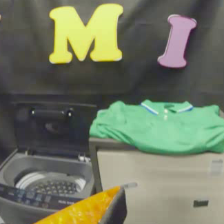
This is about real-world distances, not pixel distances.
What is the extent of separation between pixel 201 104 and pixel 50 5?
973 millimetres

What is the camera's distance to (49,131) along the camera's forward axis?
834 millimetres

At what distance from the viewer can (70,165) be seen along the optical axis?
81.6 centimetres

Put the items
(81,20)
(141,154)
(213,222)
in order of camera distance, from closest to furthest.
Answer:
1. (141,154)
2. (213,222)
3. (81,20)

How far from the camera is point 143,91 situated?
1.073 m

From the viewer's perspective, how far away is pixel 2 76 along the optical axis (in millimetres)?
1119

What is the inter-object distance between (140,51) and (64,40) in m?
0.379

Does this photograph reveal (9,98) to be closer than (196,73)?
No

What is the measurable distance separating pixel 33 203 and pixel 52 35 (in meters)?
0.839

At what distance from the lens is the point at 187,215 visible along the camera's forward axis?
54.7cm

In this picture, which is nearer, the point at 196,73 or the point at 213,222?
the point at 213,222

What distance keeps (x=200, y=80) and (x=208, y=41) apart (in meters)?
0.225

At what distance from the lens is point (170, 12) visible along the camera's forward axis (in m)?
0.922

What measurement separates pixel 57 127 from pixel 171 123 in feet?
1.534

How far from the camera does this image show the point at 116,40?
0.994m

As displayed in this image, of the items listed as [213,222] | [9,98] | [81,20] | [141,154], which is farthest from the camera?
[9,98]

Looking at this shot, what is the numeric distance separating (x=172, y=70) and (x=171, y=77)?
3.9 centimetres

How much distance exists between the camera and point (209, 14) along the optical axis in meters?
0.900

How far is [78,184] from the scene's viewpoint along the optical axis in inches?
32.13

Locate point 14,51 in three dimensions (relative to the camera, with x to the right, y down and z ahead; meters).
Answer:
(-0.553, -0.345, 1.066)

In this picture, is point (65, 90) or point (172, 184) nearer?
point (172, 184)

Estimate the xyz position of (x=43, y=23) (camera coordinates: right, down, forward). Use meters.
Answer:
(-0.380, -0.487, 1.002)

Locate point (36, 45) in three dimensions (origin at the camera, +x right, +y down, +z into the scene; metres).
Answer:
(-0.407, -0.365, 1.044)
